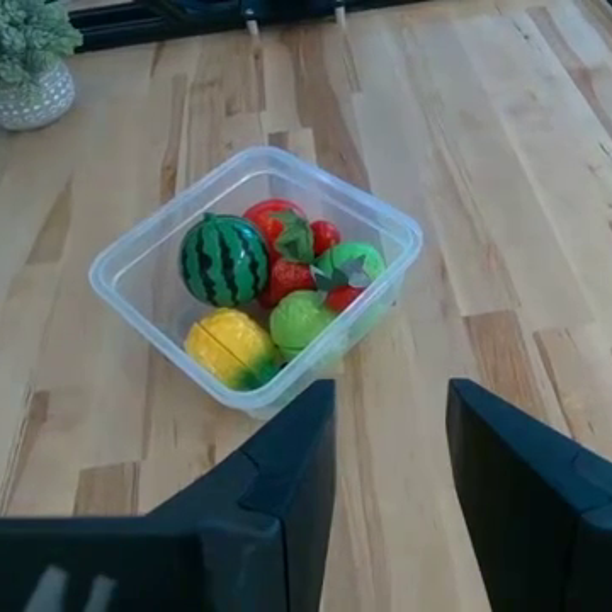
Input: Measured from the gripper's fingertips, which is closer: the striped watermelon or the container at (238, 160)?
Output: the striped watermelon
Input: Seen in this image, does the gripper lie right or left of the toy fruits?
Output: right
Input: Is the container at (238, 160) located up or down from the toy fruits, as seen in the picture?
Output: up
